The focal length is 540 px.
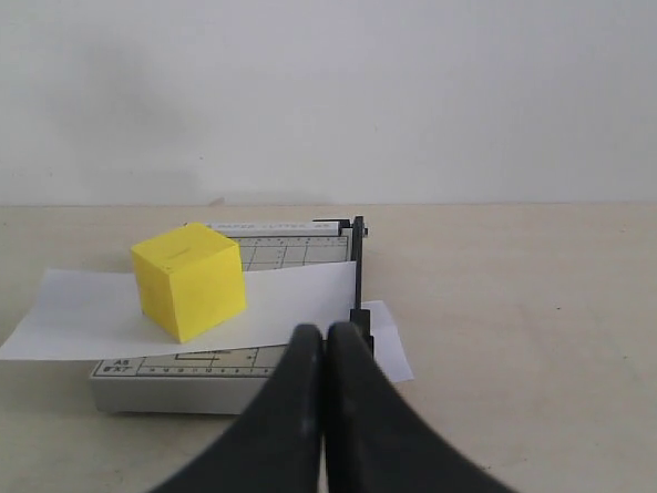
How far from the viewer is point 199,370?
15.31 inches

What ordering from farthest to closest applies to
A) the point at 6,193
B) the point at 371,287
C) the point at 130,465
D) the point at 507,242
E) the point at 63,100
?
the point at 6,193, the point at 63,100, the point at 507,242, the point at 371,287, the point at 130,465

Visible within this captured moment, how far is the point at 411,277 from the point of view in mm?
543

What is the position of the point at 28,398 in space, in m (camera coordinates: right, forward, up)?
(-0.228, 0.426, -0.115)

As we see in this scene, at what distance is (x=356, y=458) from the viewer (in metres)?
0.072

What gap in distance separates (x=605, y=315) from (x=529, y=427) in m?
0.157

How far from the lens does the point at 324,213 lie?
67.8 cm

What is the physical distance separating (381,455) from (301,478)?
0.44 inches

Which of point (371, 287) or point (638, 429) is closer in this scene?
point (638, 429)

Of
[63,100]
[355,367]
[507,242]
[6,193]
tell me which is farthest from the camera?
[6,193]

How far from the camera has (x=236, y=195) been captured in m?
0.705

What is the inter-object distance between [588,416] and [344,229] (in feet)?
0.889

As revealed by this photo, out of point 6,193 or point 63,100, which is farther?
point 6,193

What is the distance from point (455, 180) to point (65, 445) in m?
0.488

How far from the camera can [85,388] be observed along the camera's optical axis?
1.418 ft

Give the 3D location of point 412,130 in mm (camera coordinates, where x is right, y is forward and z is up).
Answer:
(99, 636, 137)

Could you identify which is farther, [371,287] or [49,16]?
[49,16]

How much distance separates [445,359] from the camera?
43.9 cm

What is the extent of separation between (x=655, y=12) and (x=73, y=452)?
2.135 feet

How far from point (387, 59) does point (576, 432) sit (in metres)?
0.410

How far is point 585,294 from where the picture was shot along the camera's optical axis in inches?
19.88

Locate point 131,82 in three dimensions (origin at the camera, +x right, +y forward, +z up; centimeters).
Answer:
(-23.2, 63.7, 19.3)

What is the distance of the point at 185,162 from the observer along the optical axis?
0.686m
